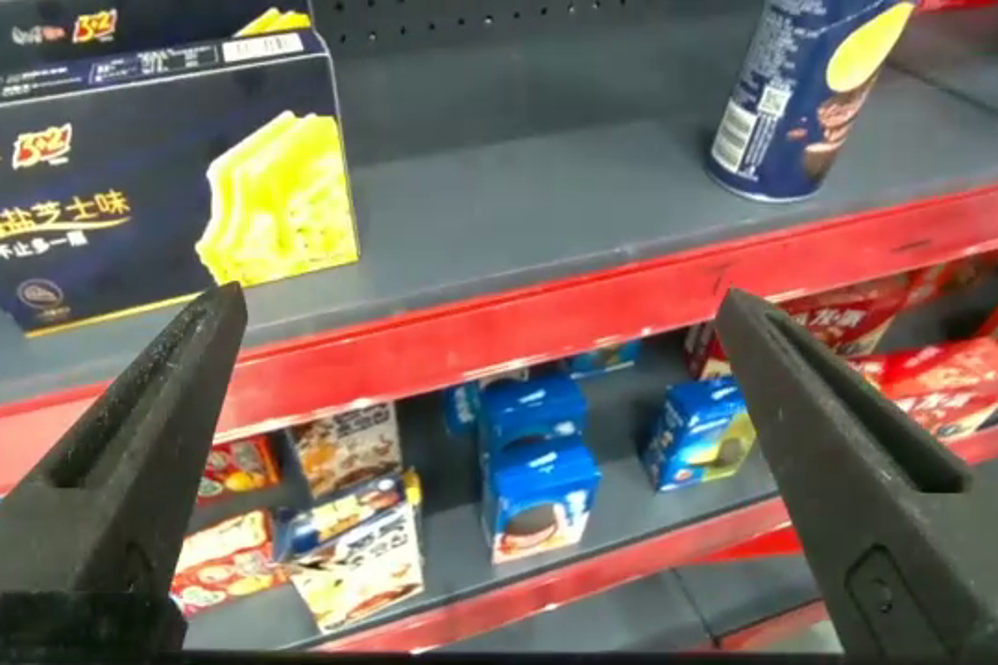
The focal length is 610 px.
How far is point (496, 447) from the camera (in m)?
0.556
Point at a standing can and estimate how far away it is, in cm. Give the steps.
Position in the image: (804, 93)
Edge pixels: (747, 54), (858, 113)
Apparent span = √((858 − 747)² + (113 − 54)²) = 126 px
Actual span ≈ 6.3 cm
Depth = focal length × actual span / apparent span = 610 × 6.3 / 126 = 30.5 cm
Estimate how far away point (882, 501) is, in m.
0.078
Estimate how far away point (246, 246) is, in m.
0.277
